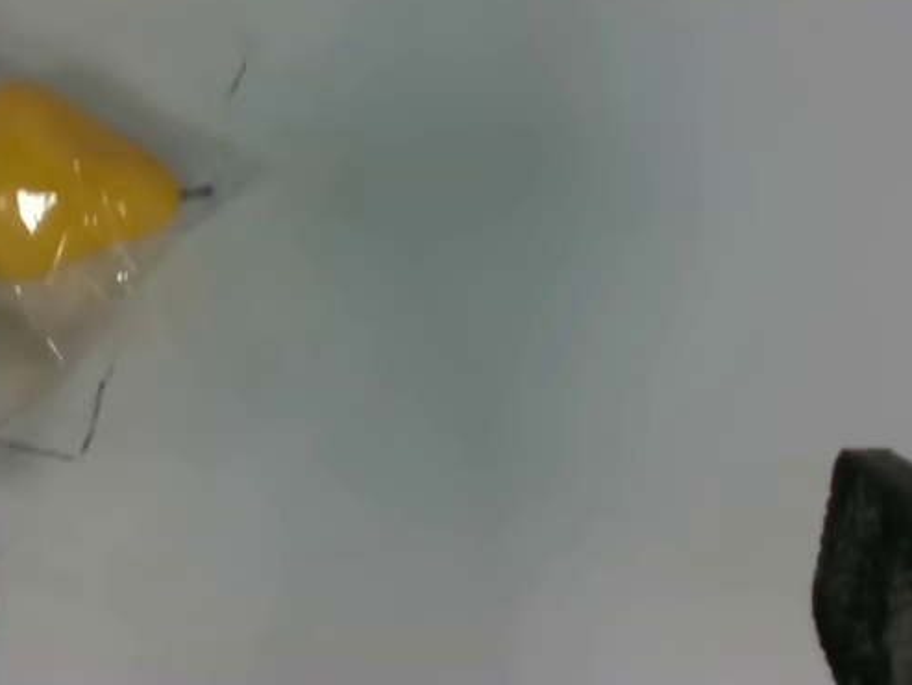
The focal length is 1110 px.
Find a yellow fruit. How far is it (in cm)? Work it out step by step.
Pixel: (45, 186)
Edges: (13, 81), (84, 256)
Apparent size = √((84 − 13)² + (256 − 81)²) = 189 px
Actual size ≈ 7.7 cm
Depth = focal length × actual size / apparent size = 1110 × 7.7 / 189 = 45.2 cm
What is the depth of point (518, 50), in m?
0.556
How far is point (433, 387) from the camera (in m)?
0.458
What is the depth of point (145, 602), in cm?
40.6
